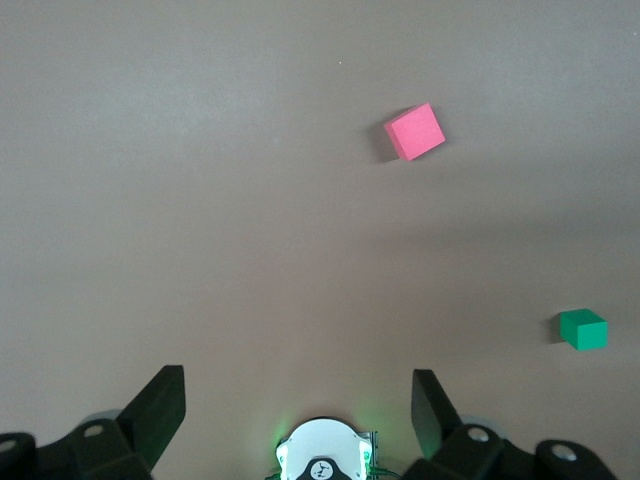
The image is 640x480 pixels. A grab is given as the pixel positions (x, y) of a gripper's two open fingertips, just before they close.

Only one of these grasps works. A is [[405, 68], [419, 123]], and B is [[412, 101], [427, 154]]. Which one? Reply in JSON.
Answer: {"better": "B", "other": "finger_hits_object"}

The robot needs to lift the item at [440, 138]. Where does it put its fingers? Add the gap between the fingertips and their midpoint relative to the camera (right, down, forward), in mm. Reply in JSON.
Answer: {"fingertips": [[403, 103], [424, 159]], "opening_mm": 88, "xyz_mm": [134, -167, 573]}

